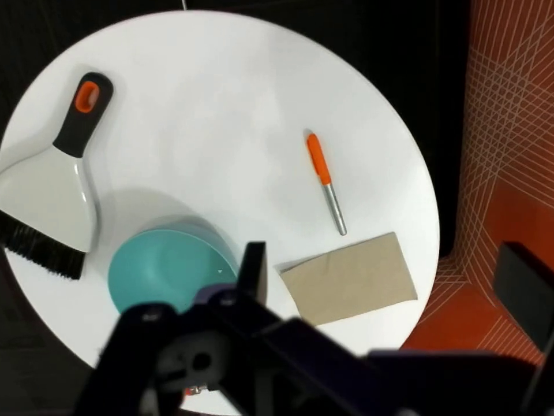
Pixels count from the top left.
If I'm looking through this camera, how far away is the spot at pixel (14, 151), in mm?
545 millimeters.
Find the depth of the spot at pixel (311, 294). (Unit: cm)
60.5 centimeters.
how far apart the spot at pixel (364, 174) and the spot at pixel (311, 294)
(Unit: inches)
7.6 inches.
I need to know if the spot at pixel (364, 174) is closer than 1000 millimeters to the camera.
Yes.
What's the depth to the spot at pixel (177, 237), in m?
0.578 meters.
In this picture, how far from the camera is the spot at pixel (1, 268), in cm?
136.4 centimeters.
